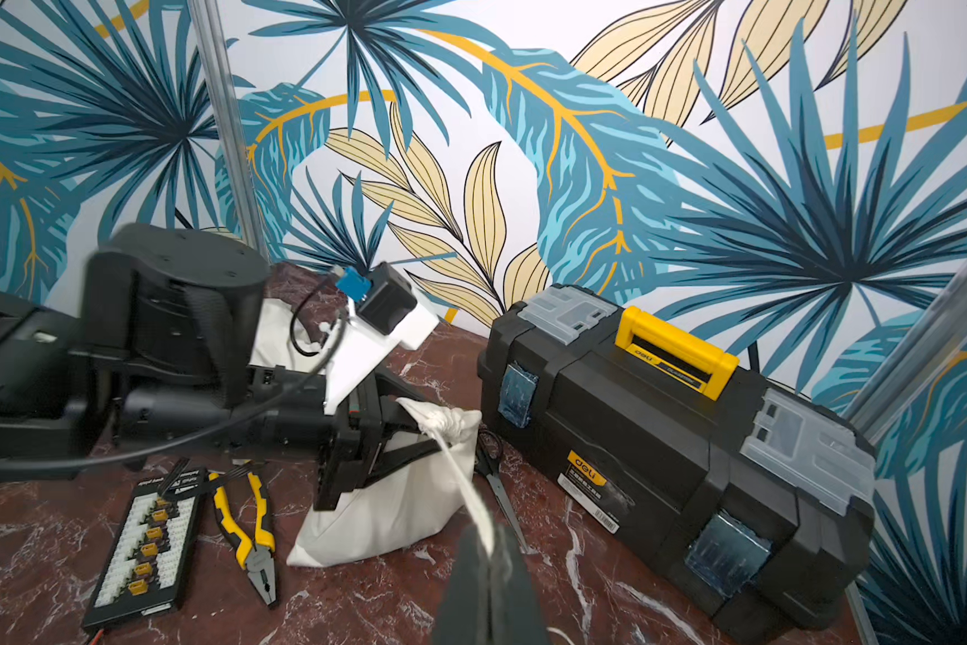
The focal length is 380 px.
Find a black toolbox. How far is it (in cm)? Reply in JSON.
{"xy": [720, 472], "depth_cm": 34.4}
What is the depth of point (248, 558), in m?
0.386
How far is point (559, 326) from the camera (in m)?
0.479
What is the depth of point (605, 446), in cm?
42.2
